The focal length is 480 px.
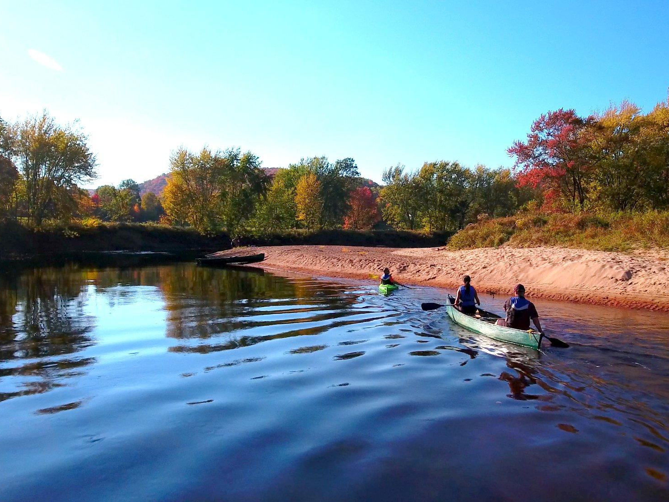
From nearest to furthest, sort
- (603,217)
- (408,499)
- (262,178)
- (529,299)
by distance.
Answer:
(408,499) → (529,299) → (603,217) → (262,178)

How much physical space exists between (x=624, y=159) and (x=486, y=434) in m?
33.8

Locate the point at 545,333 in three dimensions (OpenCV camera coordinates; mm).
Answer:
(5931, 2305, 13136)

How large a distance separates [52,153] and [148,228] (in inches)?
661

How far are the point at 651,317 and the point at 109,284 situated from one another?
1047 inches

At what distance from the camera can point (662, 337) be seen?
12.3 meters

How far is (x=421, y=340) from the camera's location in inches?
525

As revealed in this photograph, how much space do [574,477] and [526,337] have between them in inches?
227

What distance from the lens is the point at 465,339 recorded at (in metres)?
13.3

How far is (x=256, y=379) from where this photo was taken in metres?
9.77

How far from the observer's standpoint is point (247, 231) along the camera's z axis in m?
68.2

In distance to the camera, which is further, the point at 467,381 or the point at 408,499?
the point at 467,381

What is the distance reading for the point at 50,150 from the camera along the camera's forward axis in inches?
2262

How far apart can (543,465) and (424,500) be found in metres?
1.80

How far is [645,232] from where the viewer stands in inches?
973

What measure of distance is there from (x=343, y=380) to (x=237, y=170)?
67.8 metres

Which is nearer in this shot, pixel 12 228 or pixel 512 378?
pixel 512 378

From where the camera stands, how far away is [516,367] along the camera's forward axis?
10.4 m

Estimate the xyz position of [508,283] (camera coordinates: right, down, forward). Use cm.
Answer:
(851, 157, 2301)

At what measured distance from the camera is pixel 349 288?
83.5ft

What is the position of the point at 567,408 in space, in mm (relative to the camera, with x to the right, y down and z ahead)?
(3962, 2671, 7929)

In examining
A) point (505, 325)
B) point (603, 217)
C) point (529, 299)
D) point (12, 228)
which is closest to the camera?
point (505, 325)

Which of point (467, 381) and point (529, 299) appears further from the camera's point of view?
point (529, 299)
